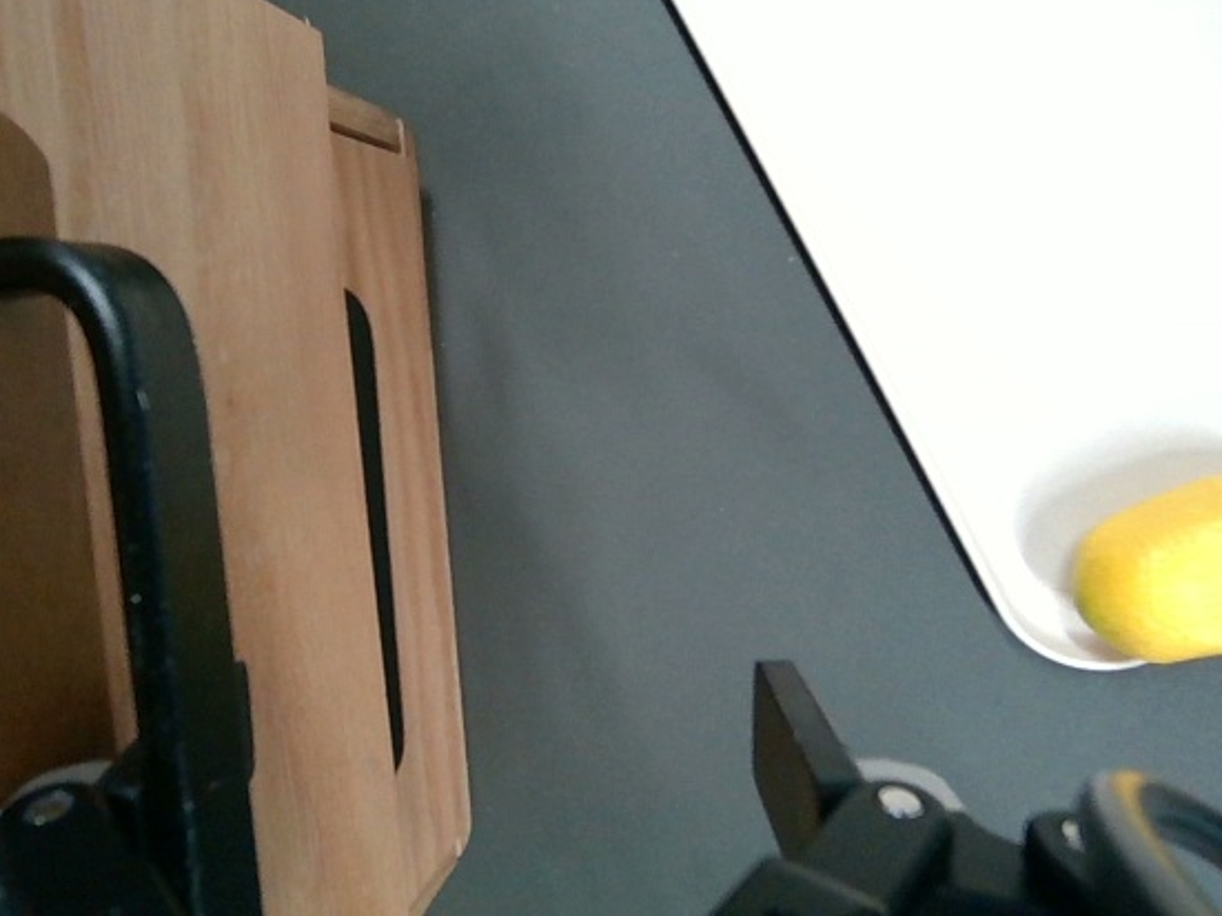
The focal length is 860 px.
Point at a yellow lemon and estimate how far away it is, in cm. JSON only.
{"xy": [1161, 571], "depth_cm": 27.7}
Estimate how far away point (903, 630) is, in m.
0.34
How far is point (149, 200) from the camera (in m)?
0.17
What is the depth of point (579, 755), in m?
0.40
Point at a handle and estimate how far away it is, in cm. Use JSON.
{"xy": [194, 715], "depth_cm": 11.0}
